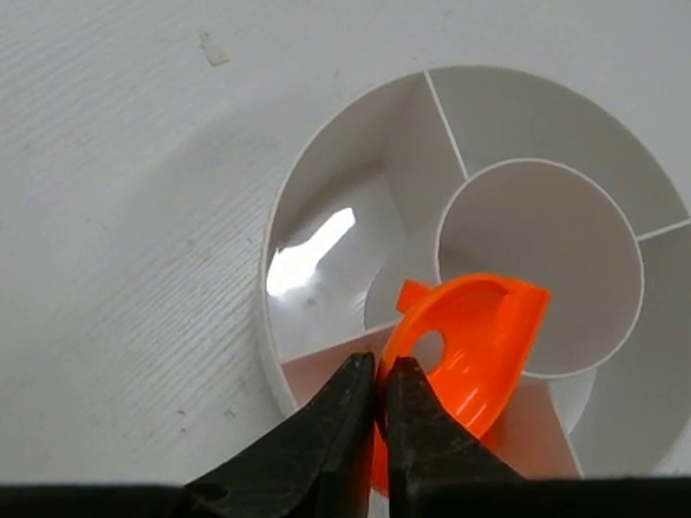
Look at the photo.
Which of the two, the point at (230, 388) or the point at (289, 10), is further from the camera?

point at (289, 10)

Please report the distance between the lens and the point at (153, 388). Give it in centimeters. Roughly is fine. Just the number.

26

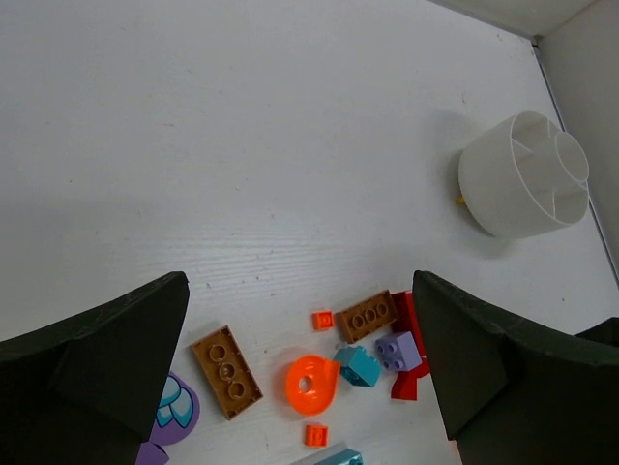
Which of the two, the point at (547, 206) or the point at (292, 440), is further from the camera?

point at (547, 206)

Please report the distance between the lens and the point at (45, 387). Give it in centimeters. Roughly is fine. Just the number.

7

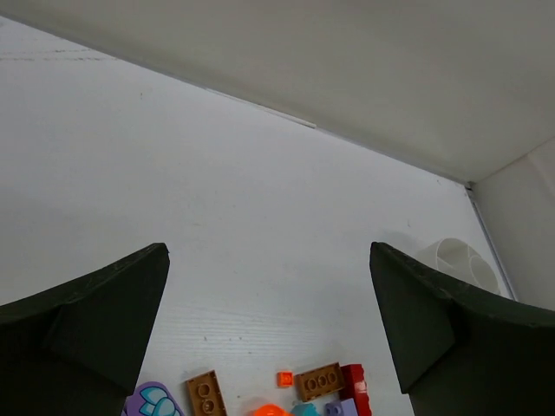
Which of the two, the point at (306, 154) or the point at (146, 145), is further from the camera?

point at (306, 154)

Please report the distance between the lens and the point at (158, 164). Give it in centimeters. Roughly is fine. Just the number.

48

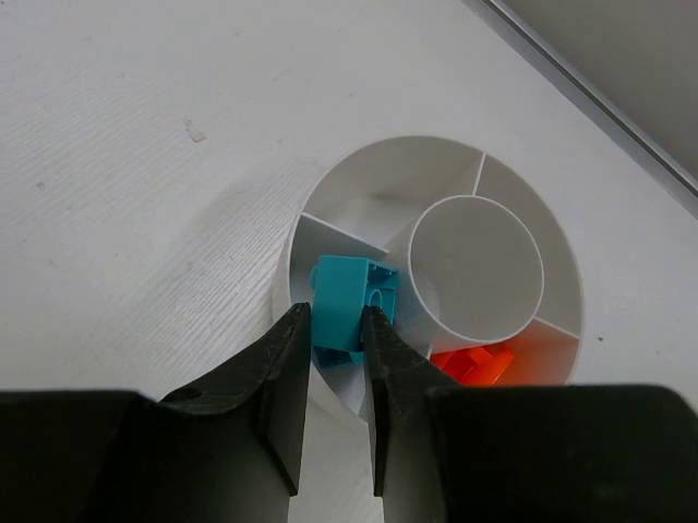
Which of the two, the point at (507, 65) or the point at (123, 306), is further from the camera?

point at (507, 65)

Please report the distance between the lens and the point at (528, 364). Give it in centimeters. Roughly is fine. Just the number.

22

